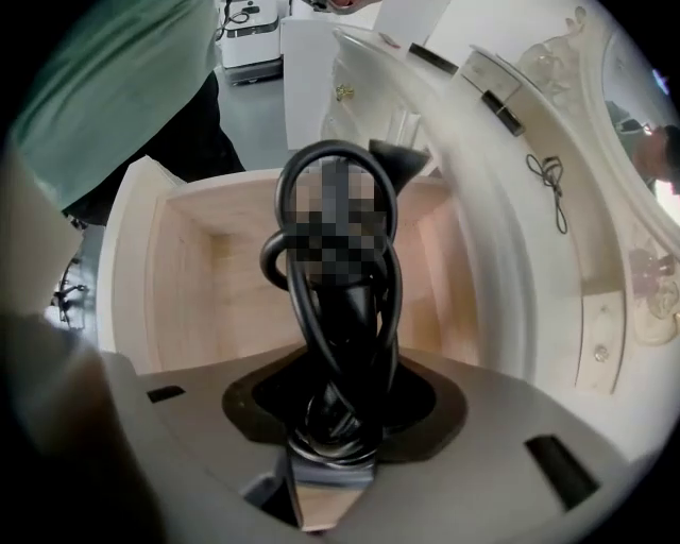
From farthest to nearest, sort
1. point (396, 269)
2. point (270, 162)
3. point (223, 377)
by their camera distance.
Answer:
point (270, 162) > point (396, 269) > point (223, 377)

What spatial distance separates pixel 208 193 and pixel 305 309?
0.420ft

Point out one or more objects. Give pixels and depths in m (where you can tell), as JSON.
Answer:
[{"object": "black hair dryer", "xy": [345, 340], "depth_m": 0.083}, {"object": "open drawer", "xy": [197, 287]}]

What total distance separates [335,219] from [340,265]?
21 millimetres

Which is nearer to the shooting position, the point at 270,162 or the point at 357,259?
the point at 357,259

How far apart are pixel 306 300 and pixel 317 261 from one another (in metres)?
0.018

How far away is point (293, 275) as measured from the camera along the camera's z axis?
0.067m

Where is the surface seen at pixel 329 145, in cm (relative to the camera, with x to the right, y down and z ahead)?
(-0.6, -5.9, 6.6)

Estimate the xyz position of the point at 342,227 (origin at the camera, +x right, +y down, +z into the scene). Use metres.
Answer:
(0.000, -0.017, 0.070)

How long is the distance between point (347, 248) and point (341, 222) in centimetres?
1.2

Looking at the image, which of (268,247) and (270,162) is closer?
(268,247)

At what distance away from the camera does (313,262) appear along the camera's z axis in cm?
7.3

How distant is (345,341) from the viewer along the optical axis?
0.272 feet

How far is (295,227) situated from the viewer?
0.068m

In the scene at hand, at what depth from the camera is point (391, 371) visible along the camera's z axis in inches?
2.75

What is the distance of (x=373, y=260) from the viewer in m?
0.075

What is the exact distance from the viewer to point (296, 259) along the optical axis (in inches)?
2.65

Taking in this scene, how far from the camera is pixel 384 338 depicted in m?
0.076
